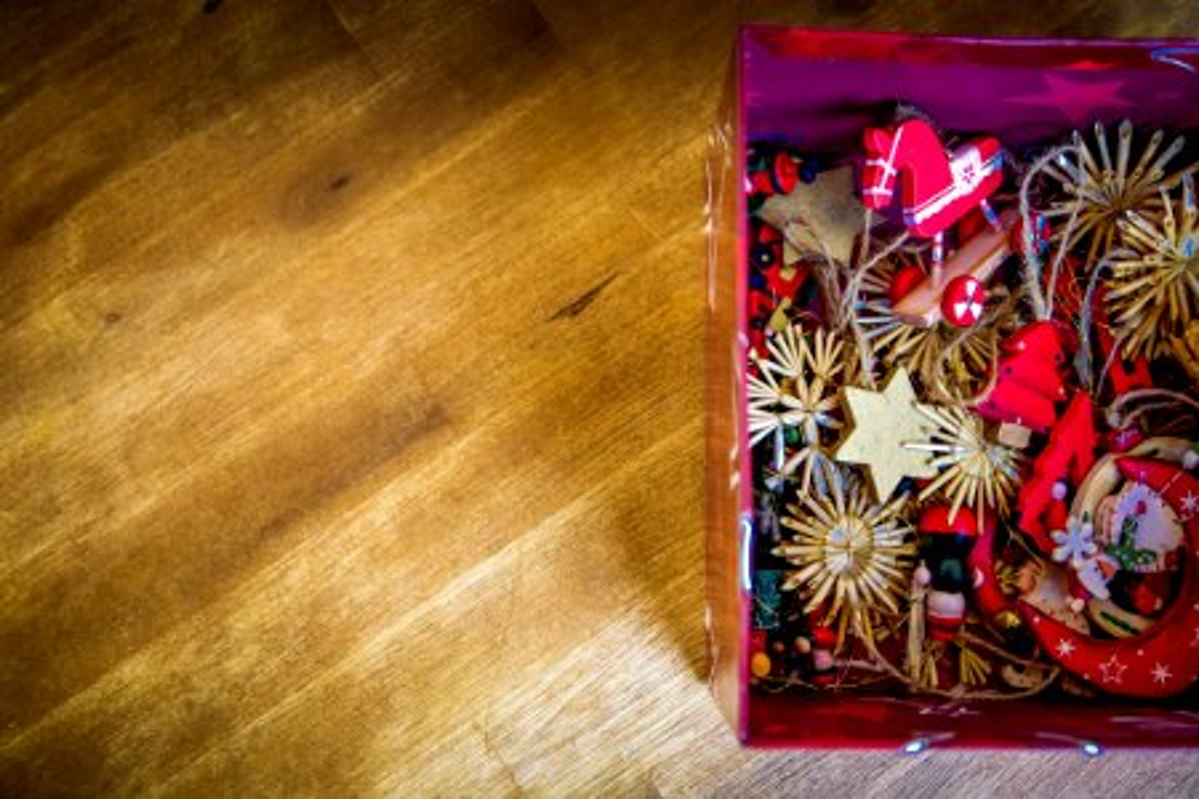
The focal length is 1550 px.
Query: Give your best guess for how wide the wooden toy figure at pixel 947,565 is. Use millimetres. Tell me briefly.
Result: The wooden toy figure at pixel 947,565: about 15mm.
Query: Give me the range from the camera to the wooden toy figure at pixel 947,565. Use millimetres. Tell me briefly.
Result: I'd say 470mm.
Query: More than 30mm wide: is that true of the straw snowflake ornament at pixel 848,555? Write 1 for yes and 0 for no.
Result: 1
Query: Straight-line distance, the wooden star ornament at pixel 885,435 to the straw snowflake ornament at pixel 848,555 in millimetres? Tell me briefly.
Result: 39mm
Query: How long do you think the wooden star ornament at pixel 885,435 is in millimetres? Tell me briefly.
Result: Around 38mm, longest side.
